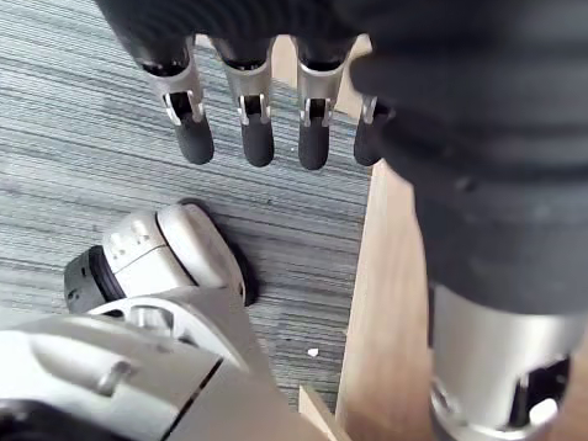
1. Determine whether the point at (197, 110) is located at a distance greater than 2.7 in from the camera. Reply YES or NO.
YES
2. Camera distance of the point at (206, 139)? I need it in inches. Number only.
7.1
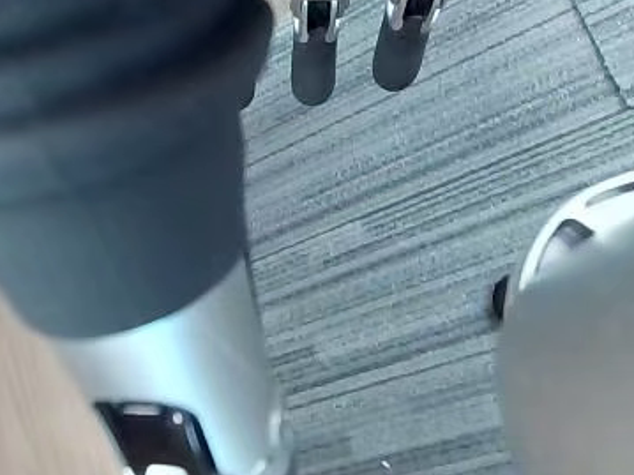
3. Determine whether the point at (101, 435) is located at a distance greater than 16 in from the camera. Reply YES or NO.
YES
4. Camera distance of the point at (537, 48)? I need it in inches. Number only.
23.2
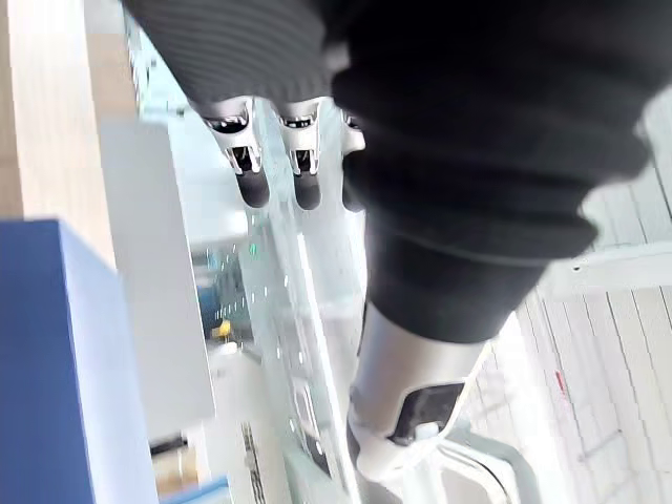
5. Determine whether the point at (82, 138) is located at a distance greater than 7 in from the camera. Reply YES or NO.
YES
6. Camera distance of the point at (376, 464)? I need it in inches. Number only.
2.6
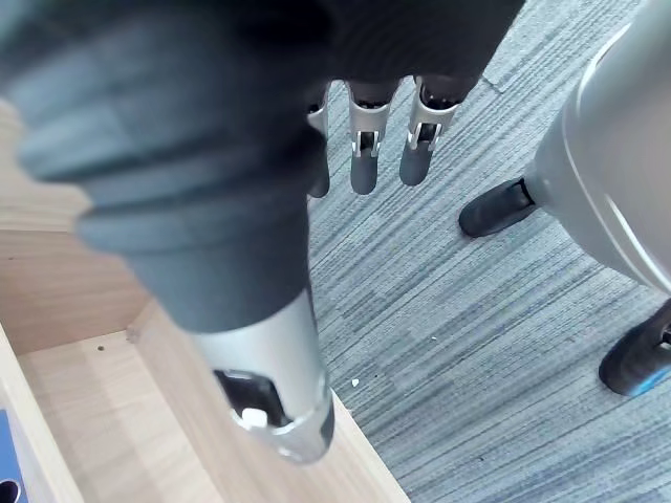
7. Determine whether the point at (650, 350) is located at a distance greater than 7 in from the camera. Reply YES or NO.
YES
8. Camera distance of the point at (339, 379)? I need it in inches. Number only.
26.6
